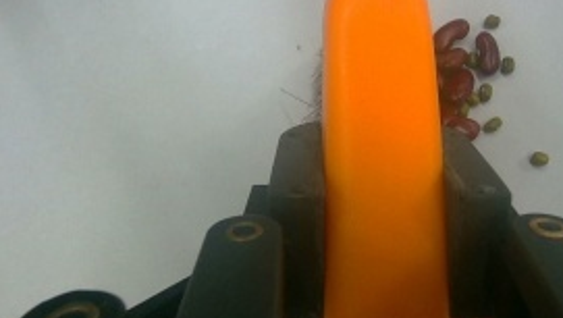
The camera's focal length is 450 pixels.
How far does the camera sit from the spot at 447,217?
75 millimetres

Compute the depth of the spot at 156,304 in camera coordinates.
69 millimetres

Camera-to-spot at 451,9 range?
151 millimetres

